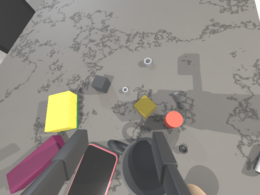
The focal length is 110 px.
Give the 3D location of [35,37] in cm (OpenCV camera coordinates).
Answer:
(-36.0, -22.8, 40.8)

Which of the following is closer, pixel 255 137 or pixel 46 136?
pixel 255 137

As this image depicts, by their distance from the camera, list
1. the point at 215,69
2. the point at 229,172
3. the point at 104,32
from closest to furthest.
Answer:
the point at 229,172, the point at 215,69, the point at 104,32

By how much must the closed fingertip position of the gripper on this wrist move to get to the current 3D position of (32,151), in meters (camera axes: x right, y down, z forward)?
(-0.224, 0.089, 0.153)

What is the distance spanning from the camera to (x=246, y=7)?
0.946ft

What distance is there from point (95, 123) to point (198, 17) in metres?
0.41

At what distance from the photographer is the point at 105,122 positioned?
247 mm

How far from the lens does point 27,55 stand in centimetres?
38.0

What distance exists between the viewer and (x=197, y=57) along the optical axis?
26.3cm

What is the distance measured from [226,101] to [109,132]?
0.838ft

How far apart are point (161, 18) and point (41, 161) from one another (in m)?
0.48

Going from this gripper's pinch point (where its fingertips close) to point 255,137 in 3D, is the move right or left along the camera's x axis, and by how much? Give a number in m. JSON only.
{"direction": "right", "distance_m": 0.234}

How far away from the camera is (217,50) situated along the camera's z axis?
0.26 m

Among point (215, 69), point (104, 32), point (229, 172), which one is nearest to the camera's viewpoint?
point (229, 172)

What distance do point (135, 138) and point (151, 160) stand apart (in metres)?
0.05

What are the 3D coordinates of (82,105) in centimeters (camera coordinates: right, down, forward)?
(-12.2, 2.1, 27.3)

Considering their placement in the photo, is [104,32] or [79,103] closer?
[79,103]

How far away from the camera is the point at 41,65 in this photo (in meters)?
0.35

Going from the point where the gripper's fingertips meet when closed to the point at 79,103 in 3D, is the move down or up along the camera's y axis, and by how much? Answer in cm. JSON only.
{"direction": "up", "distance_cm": 2.3}

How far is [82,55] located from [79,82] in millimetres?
92

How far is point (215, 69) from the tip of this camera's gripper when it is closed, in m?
0.27

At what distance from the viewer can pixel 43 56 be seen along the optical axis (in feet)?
1.19

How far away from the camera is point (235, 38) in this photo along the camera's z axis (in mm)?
263

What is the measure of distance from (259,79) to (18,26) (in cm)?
207.2

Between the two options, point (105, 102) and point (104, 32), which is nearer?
point (105, 102)

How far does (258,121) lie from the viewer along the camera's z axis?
0.20m

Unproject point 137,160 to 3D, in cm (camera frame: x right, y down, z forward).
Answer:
(1.4, 12.2, 20.6)
